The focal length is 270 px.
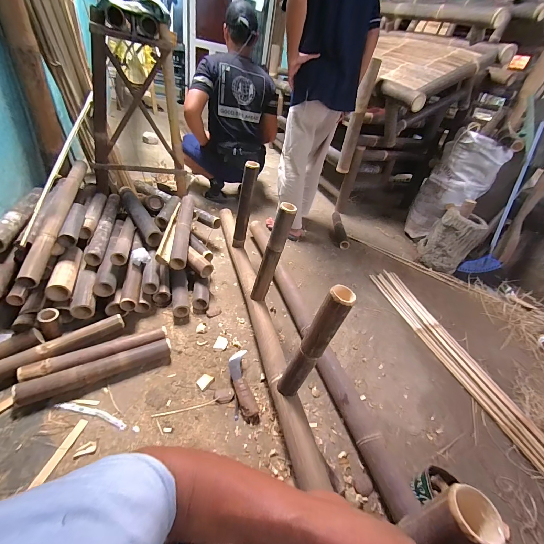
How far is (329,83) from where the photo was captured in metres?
1.248

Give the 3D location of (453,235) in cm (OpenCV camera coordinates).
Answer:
(101.3, -20.4, 151.9)

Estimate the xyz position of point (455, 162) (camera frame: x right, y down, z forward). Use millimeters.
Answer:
(1055, -631, 1570)

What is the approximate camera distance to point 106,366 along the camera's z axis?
0.832m

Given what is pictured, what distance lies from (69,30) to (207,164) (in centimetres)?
81.2

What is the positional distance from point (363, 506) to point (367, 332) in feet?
2.004

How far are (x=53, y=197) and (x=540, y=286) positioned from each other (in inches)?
97.50

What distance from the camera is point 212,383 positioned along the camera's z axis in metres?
0.885

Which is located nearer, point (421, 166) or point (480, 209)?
point (480, 209)

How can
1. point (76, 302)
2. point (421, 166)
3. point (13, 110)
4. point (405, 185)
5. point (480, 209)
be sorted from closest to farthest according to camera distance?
point (76, 302) < point (13, 110) < point (480, 209) < point (421, 166) < point (405, 185)

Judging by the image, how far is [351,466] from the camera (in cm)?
76.8

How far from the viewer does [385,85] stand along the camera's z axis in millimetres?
1511

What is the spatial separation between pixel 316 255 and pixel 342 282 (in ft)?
0.802

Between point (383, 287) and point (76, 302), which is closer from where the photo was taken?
point (76, 302)

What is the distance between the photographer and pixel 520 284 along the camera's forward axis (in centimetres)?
164.5

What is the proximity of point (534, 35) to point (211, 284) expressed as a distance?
2.384 m

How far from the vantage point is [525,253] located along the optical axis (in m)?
1.629

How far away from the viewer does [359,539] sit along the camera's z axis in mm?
257

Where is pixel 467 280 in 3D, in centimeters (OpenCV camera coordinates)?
(112.8, 5.1, 157.3)

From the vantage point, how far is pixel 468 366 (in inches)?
43.42

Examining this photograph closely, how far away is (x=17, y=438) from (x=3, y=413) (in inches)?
3.38

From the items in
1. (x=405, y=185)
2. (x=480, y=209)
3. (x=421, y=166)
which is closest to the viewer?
(x=480, y=209)
